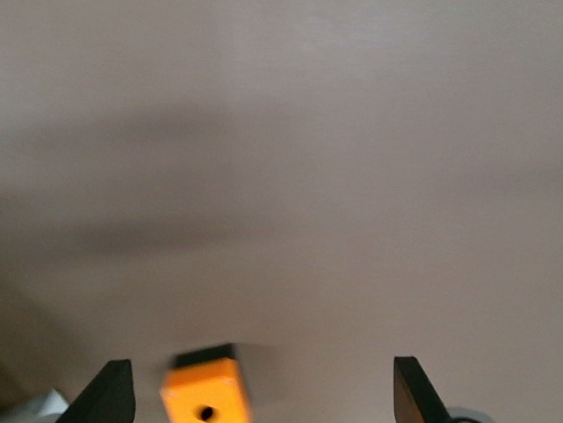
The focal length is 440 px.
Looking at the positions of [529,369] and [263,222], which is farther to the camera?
[529,369]

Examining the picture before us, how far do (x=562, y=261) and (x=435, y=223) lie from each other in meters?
0.17

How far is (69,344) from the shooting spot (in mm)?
502

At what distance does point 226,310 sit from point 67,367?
0.19 m

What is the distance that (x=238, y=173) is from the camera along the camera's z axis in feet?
1.49

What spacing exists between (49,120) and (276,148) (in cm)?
22.2

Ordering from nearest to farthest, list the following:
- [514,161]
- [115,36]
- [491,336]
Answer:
[115,36], [514,161], [491,336]

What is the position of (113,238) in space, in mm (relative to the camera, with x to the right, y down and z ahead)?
(-176, 28, 468)

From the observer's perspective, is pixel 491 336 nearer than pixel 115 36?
No

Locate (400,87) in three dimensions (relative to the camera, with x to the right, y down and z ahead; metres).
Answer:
(0.119, -0.124, 0.436)

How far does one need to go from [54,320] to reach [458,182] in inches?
18.37

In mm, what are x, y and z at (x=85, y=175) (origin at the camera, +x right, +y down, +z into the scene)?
(-197, -36, 447)

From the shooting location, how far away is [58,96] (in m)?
0.42

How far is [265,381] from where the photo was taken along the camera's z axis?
53.2 cm

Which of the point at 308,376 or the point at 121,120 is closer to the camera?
the point at 121,120

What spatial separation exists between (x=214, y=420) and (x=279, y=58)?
0.37 metres

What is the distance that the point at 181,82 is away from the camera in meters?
0.42

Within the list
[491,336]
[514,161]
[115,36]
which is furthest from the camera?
[491,336]

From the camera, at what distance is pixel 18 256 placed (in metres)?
0.47

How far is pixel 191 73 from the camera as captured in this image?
423 mm

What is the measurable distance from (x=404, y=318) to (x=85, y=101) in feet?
1.36

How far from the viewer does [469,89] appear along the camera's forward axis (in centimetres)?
44.0

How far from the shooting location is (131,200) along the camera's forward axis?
1.500 feet
